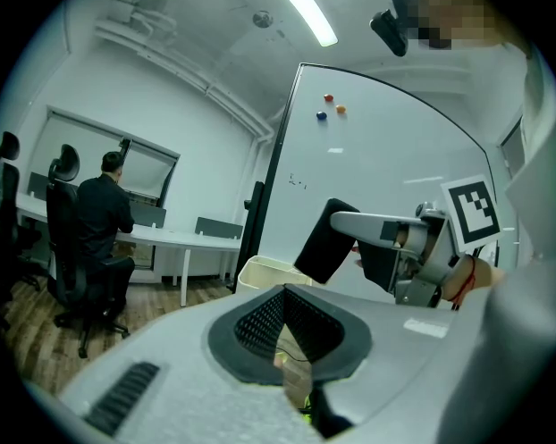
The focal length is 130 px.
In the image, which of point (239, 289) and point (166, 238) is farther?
point (166, 238)

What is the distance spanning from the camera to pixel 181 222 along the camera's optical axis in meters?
1.688

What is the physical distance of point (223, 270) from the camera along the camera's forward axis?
222.1 centimetres

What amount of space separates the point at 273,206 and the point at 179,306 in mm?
1702

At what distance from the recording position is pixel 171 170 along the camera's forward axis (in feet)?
5.012

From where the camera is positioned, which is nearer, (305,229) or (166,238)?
(305,229)

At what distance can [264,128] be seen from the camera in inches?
86.48

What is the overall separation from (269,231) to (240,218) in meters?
2.207

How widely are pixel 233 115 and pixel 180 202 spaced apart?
5.343 feet

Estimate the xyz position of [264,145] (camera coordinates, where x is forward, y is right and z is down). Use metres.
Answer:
(2.495, -0.281, -1.552)

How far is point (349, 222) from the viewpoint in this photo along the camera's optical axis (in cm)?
14.0

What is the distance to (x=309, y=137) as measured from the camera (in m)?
0.311

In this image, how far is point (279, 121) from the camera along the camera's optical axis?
2287 millimetres

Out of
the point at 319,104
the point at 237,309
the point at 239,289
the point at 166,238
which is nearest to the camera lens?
the point at 237,309

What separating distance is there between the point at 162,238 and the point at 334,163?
4.805 feet

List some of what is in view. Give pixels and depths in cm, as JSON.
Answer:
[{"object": "box", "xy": [258, 266], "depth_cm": 24.7}, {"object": "eraser", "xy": [324, 242], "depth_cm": 17.0}]

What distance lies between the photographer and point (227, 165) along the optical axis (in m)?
2.097

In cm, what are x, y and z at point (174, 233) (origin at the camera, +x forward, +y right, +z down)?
(139.8, -124.4, 14.2)
